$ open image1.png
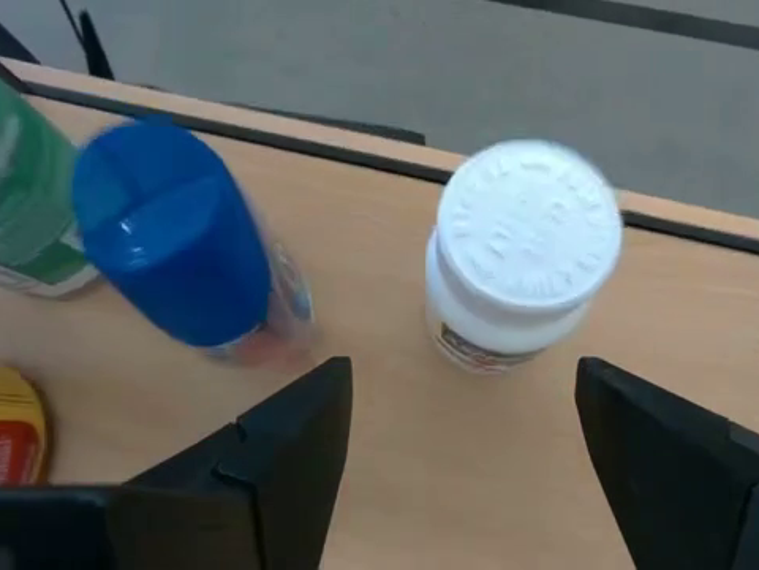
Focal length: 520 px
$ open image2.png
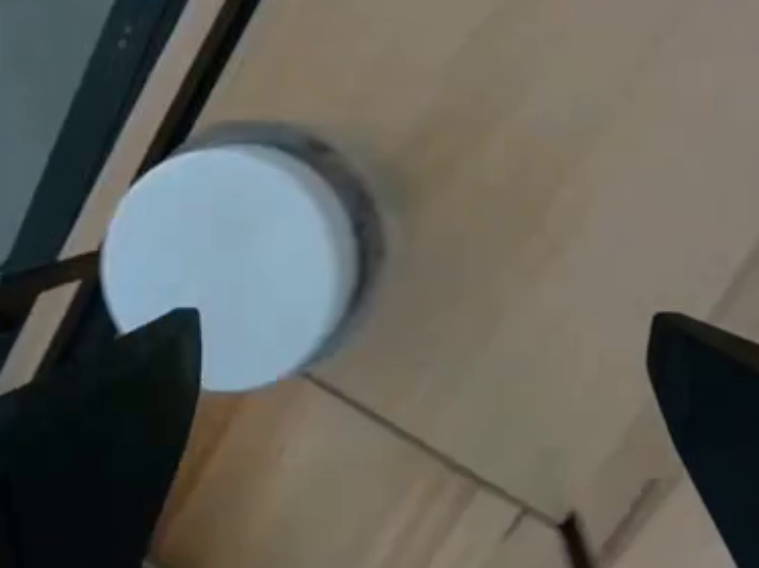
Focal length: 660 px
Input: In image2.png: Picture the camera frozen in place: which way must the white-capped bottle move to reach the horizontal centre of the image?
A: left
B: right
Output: B
